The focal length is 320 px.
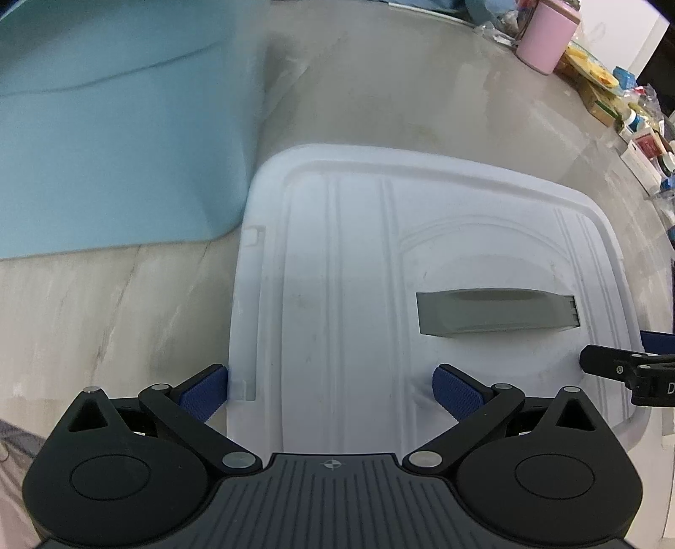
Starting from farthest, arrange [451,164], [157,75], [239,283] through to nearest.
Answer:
[451,164]
[239,283]
[157,75]

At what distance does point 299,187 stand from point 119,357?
14.2 cm

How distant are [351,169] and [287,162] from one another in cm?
3.8

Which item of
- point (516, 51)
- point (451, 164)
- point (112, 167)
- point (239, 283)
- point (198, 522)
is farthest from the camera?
point (516, 51)

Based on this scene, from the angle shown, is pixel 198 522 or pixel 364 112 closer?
pixel 198 522

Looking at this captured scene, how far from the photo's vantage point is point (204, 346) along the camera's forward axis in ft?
0.513

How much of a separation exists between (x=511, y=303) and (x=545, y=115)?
1.100 ft

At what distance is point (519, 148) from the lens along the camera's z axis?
25.6 cm

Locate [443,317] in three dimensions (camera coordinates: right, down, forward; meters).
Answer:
(0.053, 0.012, 0.156)

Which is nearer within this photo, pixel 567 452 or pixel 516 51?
pixel 567 452

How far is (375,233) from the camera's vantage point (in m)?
0.167

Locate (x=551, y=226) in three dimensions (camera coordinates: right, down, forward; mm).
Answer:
(156, -50, 192)

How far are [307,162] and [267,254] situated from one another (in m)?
0.063

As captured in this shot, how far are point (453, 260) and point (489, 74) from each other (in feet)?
1.188

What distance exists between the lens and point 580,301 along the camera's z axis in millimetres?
174

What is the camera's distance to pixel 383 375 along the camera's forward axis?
5.55 inches

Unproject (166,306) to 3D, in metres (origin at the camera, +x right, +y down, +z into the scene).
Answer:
(-0.100, 0.007, 0.161)

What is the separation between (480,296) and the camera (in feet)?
0.537

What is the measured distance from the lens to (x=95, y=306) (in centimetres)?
15.3

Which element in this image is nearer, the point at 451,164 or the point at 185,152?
the point at 185,152

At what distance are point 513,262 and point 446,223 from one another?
0.164ft

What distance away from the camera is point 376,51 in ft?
0.994

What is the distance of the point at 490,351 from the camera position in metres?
0.154
